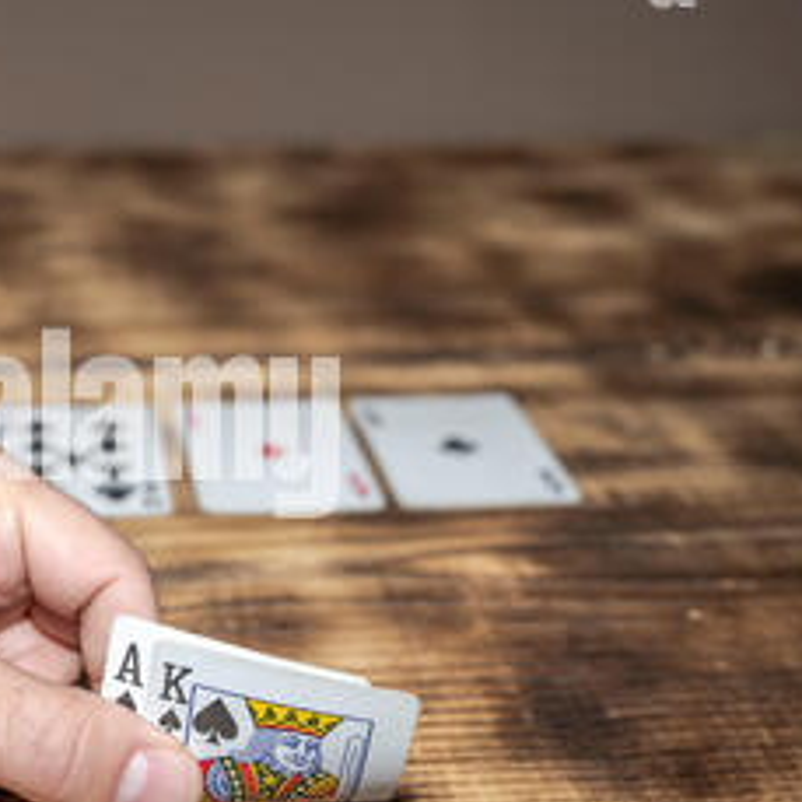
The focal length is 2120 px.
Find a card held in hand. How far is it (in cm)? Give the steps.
Position in the image: (260, 719)
Opposite edges: (106, 663), (401, 768)
Size in pixels = √((401 − 106)² + (768 − 663)²) = 313 px
Actual size ≈ 7.6 cm
Distance from the camera = focal length × actual size / size in pixels = 2120 × 7.6 / 313 = 51.5 cm
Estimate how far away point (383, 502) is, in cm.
67.1
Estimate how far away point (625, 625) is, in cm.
60.7
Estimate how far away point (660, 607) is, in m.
0.615
